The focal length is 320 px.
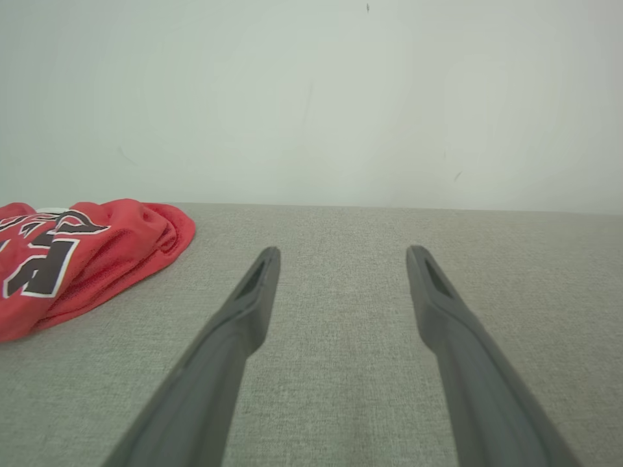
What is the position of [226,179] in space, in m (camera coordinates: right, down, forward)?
(-0.149, -0.095, 0.570)

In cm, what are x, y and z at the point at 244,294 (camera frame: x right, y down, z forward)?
(-1.8, 1.7, 8.6)

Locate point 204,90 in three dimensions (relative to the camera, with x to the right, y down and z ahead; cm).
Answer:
(-16.7, -22.4, 50.8)

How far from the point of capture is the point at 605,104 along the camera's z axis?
1.580ft

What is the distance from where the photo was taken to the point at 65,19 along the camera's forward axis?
469mm

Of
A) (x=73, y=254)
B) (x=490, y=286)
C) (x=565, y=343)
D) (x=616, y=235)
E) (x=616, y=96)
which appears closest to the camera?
(x=565, y=343)

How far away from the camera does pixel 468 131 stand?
51.7 centimetres

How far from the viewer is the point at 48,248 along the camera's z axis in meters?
0.252

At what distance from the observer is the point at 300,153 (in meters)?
0.545

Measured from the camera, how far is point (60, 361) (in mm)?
205

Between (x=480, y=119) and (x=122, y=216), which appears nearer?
(x=122, y=216)

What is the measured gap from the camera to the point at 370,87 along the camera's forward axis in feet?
1.625

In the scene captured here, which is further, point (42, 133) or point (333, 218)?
point (42, 133)

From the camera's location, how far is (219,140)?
541mm

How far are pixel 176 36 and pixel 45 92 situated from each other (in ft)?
0.767

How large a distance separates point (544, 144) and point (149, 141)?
684 millimetres

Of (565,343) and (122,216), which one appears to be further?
(122,216)

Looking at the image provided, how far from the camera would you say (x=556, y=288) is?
24.8 cm

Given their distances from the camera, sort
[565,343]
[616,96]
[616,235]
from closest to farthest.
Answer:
1. [565,343]
2. [616,235]
3. [616,96]

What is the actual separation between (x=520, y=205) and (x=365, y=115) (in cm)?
35.2

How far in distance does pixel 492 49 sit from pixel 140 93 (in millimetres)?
555

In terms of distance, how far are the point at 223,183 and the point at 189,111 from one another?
4.94 inches

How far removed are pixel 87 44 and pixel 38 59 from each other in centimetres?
8.4
